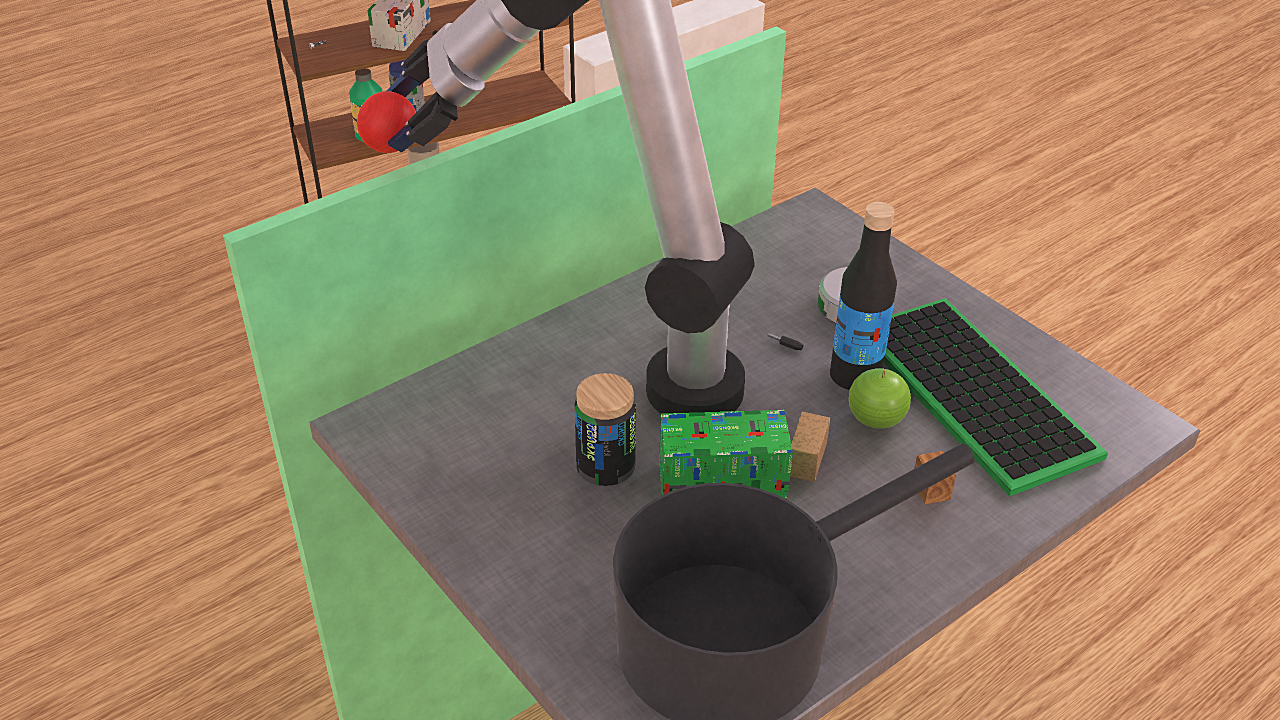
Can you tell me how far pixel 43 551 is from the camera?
8.362 feet

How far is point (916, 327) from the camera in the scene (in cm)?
159.5

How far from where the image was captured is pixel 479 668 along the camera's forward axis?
6.995 ft

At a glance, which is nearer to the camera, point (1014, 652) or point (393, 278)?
point (393, 278)

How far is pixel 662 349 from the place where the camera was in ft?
5.027

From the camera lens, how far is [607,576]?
132.0cm

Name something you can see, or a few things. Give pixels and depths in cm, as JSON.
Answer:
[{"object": "jar", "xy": [605, 429], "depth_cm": 135.3}]

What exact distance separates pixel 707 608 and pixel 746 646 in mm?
57

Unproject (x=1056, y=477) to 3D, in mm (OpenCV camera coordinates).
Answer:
(446, 126, 1424)

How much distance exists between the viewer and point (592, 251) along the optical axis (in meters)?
1.778

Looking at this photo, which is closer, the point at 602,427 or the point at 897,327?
the point at 602,427

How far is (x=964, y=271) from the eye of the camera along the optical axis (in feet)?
10.671

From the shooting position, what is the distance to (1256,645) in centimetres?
240.2

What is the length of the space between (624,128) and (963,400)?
1.804 ft

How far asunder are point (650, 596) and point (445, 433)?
32.4 centimetres

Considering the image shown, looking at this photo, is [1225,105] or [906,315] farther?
[1225,105]

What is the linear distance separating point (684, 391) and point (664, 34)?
1.351 ft

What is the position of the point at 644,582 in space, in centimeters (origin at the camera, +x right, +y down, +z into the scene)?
(0.4, 21.7, 129.7)
